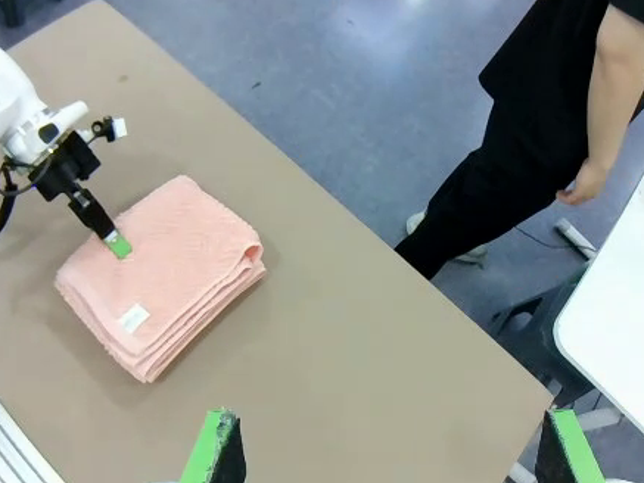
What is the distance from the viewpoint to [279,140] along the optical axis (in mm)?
1961

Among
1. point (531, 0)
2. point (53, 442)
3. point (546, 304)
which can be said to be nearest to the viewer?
point (53, 442)

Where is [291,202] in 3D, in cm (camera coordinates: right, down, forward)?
(-5.0, -6.3, 85.8)

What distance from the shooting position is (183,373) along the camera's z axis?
0.71 metres

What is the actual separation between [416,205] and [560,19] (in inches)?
46.22

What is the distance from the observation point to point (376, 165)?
2.00 meters

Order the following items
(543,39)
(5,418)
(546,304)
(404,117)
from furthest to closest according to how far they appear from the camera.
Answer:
(404,117), (546,304), (543,39), (5,418)

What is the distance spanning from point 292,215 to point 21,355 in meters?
0.47

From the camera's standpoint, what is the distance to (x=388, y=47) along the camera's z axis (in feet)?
7.61

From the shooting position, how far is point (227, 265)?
0.72 m

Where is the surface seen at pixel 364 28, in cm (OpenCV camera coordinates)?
(18.3, -99.6, 235.3)

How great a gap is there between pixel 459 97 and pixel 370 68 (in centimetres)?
41.5

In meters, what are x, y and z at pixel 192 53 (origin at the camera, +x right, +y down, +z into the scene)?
(-0.547, -0.783, 2.092)

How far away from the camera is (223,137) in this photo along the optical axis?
0.89 meters

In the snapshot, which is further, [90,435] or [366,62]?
[366,62]

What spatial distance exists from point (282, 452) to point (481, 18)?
2.59 meters

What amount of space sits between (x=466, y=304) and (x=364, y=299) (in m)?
1.14

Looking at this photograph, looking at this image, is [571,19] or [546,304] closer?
[571,19]

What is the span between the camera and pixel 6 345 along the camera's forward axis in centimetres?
67.3

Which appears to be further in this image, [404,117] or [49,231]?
[404,117]

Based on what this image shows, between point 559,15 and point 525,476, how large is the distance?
1.44 meters

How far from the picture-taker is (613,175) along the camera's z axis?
231.9 centimetres

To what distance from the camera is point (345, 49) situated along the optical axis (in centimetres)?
225.7
